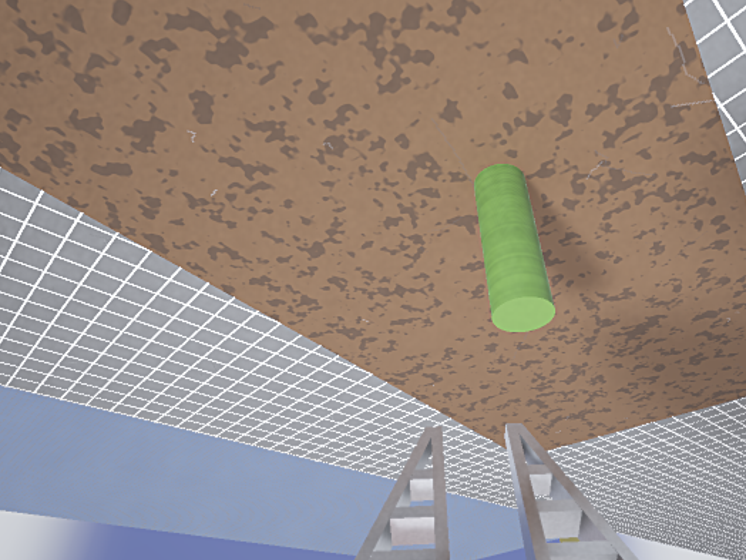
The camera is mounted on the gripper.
**Question:** Find which of the cylinder and the spot at pixel column 98, row 260 is closer to the robot's fingertips.
**Answer:** cylinder

**Question:** Left or right: which way must the jaws travel to line up with the spot at pixel column 258, row 217?
**Answer:** left

**Question:** How far off are the gripper fingertips from the spot at pixel column 70, row 231? In cm, please. Just the number.
**Answer:** 22.2

**Question:** Approach-axis distance from fingertips to the spot at pixel column 258, row 217, please. In cm, please. Just the number.
**Answer:** 13.6

